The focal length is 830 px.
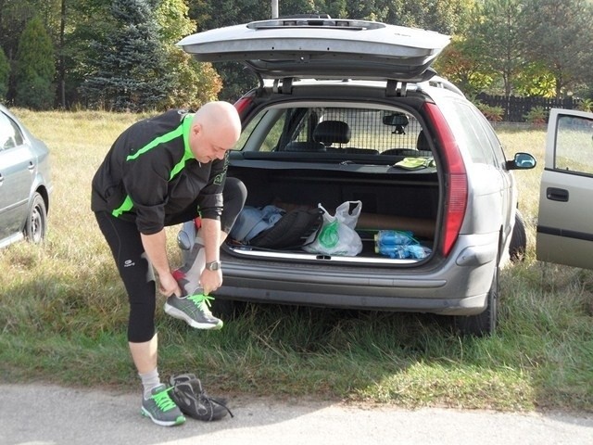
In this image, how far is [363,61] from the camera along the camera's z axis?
4.77 meters

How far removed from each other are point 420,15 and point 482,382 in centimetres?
5387

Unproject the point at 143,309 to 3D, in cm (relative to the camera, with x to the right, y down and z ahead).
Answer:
(-75, 42, 406)

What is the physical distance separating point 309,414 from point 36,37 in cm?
3730

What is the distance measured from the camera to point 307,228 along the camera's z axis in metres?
5.51

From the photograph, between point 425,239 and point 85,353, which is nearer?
point 85,353

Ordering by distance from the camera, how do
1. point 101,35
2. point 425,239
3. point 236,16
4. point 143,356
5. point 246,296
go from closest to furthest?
1. point 143,356
2. point 246,296
3. point 425,239
4. point 101,35
5. point 236,16

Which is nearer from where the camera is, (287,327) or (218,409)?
(218,409)

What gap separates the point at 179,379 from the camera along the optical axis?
169 inches

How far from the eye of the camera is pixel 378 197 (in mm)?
6367

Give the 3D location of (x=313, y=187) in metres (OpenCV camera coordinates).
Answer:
(0.13, -0.27, 6.41)

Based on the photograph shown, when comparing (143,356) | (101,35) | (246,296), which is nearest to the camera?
(143,356)

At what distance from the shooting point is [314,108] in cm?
688

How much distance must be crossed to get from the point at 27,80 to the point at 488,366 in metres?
36.8

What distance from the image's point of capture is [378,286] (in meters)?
4.66

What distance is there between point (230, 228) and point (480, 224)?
1.44 meters

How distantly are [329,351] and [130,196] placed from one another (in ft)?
6.34

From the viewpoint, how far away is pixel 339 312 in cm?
593

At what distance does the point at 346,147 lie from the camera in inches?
272

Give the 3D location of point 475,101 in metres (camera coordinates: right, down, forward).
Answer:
(8.95, -6.03, 41.41)

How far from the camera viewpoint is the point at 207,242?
417 cm

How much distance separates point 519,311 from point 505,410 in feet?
4.83

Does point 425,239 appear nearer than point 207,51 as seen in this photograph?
No
